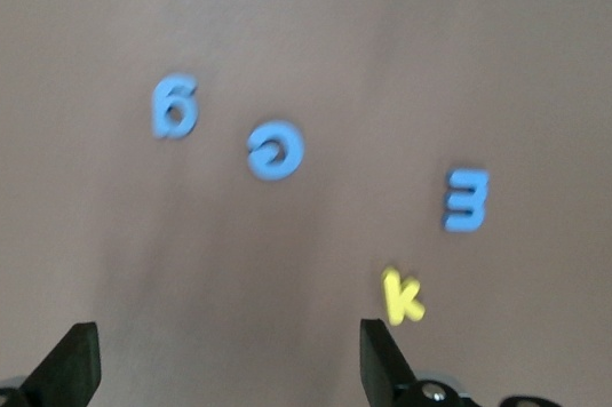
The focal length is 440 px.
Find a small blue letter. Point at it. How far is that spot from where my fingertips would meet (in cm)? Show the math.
Where the fingertips would meet: at (230, 327), depth ≈ 16.4 cm
Small blue letter: at (465, 216), depth ≈ 27.0 cm
Ahead = object depth − fingertip depth = 27.0 − 16.4 = 10.6 cm
Right of the fingertips ≈ 13.7 cm
Down from the fingertips ≈ -2.9 cm
Total distance = √(ahead² + right² + down²) = √(10.6² + 13.7² + (-2.9)²) = 17.6 cm
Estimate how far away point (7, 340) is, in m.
0.26
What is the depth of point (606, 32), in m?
0.27
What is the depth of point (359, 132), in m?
0.26
